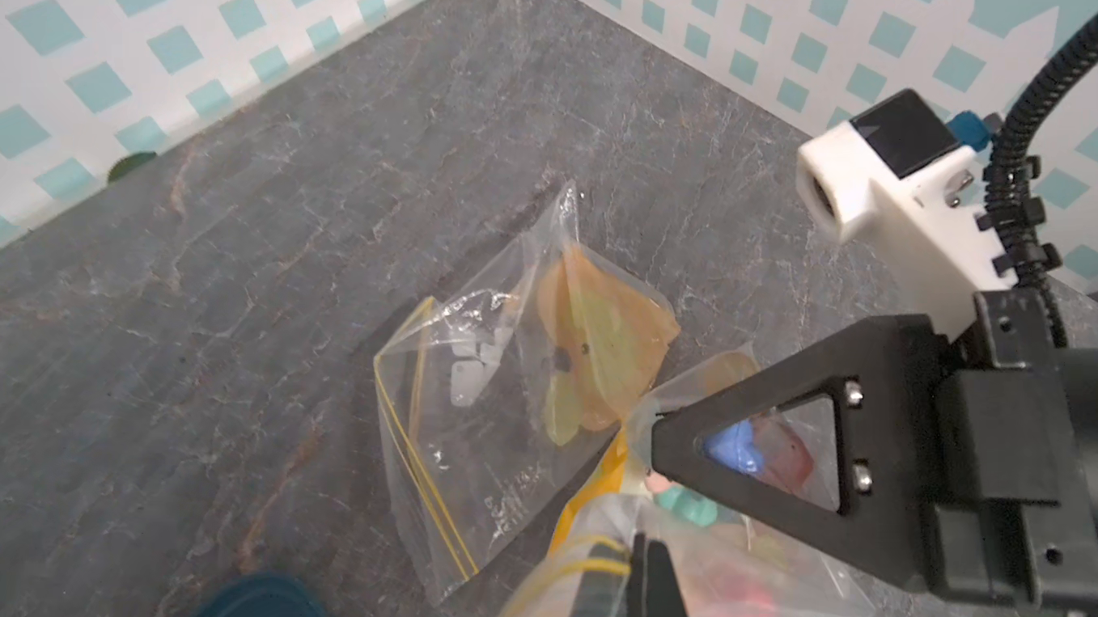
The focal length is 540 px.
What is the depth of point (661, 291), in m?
0.425
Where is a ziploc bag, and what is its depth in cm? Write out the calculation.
Position in the image: (511, 373)
Edge pixels: (418, 306), (577, 470)
Apparent size = sqrt((577 - 418)**2 + (470 - 306)**2) = 228 px
Actual size ~ 15.2 cm
Depth = focal length * actual size / apparent size = 540 * 15.2 / 228 = 36.0 cm
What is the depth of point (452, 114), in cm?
49.8
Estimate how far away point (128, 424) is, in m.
0.338
